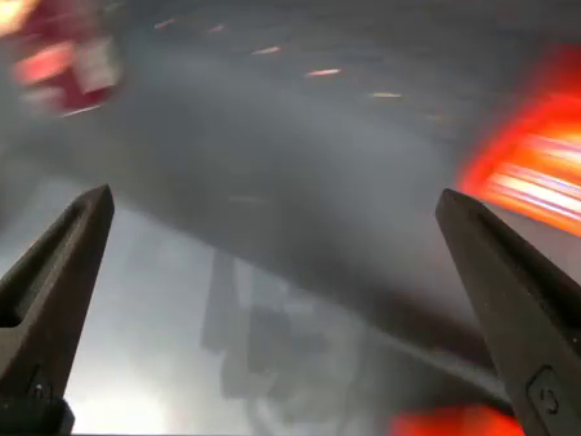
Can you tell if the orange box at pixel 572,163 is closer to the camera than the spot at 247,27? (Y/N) Y
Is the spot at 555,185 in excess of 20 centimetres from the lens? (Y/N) Y
